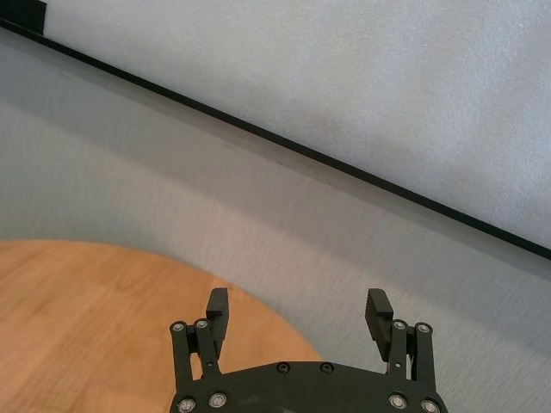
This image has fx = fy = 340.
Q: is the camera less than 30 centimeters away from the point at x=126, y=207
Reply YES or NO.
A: NO
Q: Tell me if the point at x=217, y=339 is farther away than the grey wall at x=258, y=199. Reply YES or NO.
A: NO
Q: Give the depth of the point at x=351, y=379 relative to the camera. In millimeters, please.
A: It's 107 millimeters away.
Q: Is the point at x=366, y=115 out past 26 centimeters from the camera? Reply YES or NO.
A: YES
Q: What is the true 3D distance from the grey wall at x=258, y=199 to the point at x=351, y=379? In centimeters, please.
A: About 40.0 centimeters, straight-line.
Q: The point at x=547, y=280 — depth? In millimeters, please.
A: Close to 422 millimeters.
